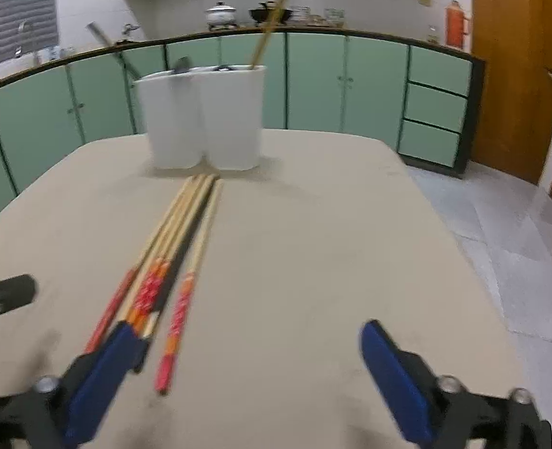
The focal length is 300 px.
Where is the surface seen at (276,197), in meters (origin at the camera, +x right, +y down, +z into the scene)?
(0.000, -0.027, 0.293)

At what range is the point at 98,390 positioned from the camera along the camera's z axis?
0.203ft

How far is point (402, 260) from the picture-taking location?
218 millimetres

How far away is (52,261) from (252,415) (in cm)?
21.5

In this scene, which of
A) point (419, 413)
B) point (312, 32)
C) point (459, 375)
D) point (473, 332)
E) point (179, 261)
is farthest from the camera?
point (312, 32)

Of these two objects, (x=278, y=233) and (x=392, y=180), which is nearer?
(x=278, y=233)

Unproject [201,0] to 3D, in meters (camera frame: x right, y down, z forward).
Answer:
(-0.584, -1.972, 1.955)

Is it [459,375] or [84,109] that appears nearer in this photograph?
[459,375]

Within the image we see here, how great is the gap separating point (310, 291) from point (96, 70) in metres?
1.800

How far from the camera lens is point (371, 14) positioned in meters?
1.644

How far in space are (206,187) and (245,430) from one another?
24.3cm

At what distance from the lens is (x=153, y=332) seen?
0.514 feet

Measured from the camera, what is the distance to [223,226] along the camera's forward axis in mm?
252

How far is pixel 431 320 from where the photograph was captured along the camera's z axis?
16.9 cm

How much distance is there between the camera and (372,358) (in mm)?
93

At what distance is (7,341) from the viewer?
0.132 metres

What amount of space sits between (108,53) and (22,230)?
167.4 cm

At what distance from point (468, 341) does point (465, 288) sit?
2.06 inches

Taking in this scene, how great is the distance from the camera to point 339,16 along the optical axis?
1.421 meters

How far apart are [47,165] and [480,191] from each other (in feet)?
8.096

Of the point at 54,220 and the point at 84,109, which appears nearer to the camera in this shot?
the point at 54,220

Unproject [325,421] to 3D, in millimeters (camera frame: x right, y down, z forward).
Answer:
(26, 94, 119)

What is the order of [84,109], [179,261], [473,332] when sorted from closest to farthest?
[473,332] < [179,261] < [84,109]
